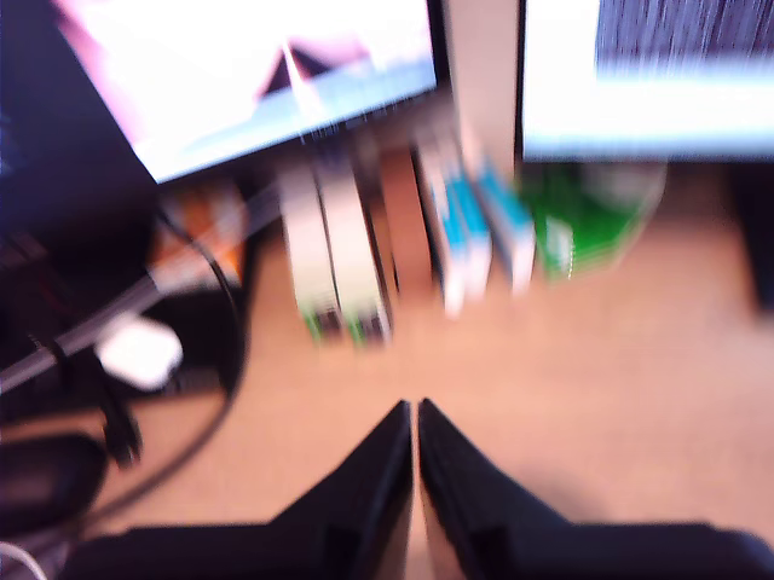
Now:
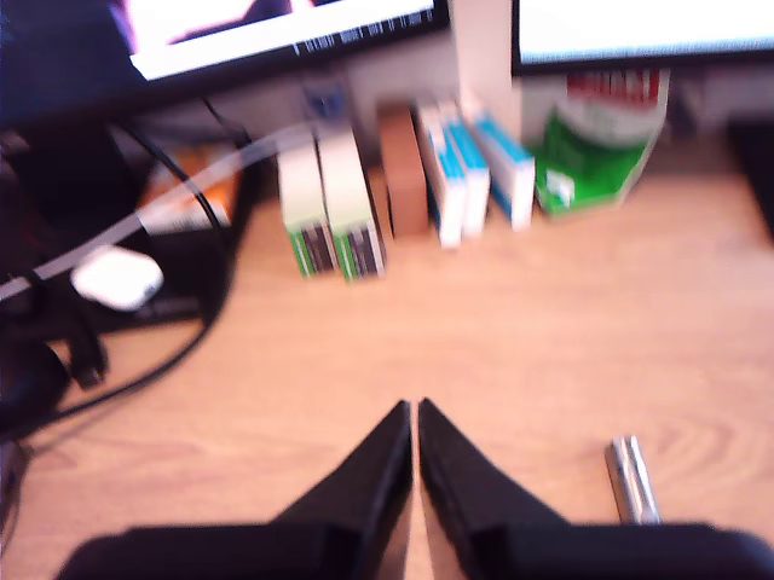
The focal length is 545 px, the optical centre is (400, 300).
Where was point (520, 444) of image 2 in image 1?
hidden
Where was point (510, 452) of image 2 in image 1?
hidden
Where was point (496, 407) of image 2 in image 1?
hidden
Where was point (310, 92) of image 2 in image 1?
hidden
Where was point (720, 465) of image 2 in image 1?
hidden
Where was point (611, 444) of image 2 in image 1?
hidden
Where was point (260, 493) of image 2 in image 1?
out of view
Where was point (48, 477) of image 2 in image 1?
hidden
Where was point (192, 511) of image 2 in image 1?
out of view
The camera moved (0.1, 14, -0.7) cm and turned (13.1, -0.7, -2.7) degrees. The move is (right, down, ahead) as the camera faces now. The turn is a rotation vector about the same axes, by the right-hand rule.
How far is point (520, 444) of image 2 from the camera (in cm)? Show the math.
Same point in image 1: hidden, so can't triangulate
Depth by eye ≈ 30.9 cm
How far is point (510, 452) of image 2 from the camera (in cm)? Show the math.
Same point in image 1: hidden, so can't triangulate
Depth by eye ≈ 30.5 cm
